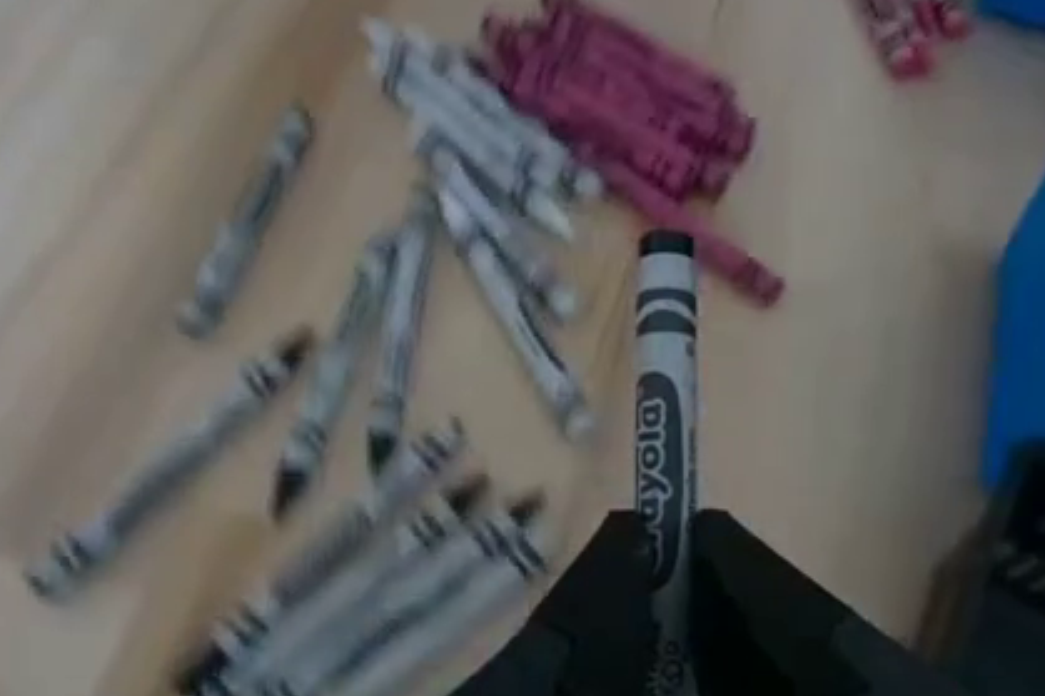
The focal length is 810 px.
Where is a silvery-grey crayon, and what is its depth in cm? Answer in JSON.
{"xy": [86, 547], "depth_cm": 19.6}
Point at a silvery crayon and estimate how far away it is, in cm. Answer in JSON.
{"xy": [415, 253], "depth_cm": 23.6}
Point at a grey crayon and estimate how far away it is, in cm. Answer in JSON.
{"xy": [557, 385], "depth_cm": 22.3}
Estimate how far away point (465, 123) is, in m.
0.257
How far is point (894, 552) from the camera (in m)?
0.222
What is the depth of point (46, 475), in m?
0.204
